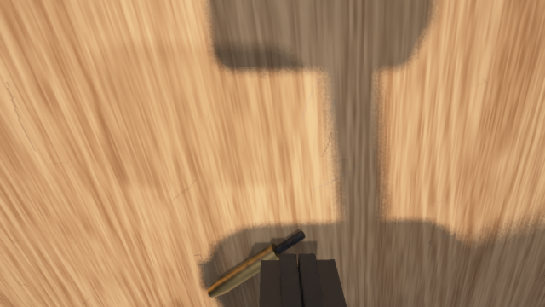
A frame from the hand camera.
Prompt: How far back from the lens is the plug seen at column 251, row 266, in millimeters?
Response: 131 mm

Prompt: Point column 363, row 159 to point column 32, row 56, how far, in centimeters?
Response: 11.5 cm

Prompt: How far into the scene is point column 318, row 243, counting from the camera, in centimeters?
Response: 13.6 cm

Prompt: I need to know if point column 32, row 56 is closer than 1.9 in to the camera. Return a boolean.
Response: false

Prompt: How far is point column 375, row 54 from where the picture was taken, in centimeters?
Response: 10.1 cm

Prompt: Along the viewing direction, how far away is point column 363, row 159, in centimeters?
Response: 11.8 cm

